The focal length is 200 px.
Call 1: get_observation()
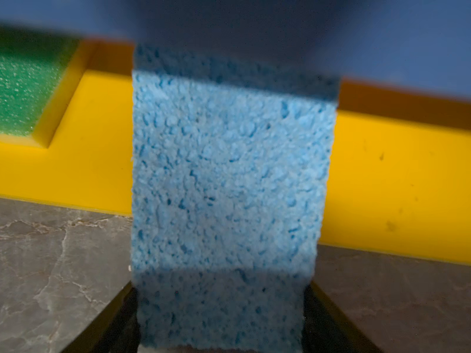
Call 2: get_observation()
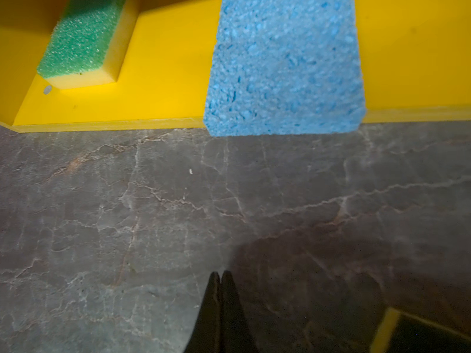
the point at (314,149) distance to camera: 11.9 cm
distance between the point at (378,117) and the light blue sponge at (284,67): 5.6 cm
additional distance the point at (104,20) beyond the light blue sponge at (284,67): 4.0 cm
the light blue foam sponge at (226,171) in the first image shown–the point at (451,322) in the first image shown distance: 19.2 cm
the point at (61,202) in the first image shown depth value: 12.2 cm
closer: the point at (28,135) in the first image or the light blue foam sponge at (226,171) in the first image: The light blue foam sponge at (226,171) in the first image
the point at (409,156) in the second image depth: 10.8 cm
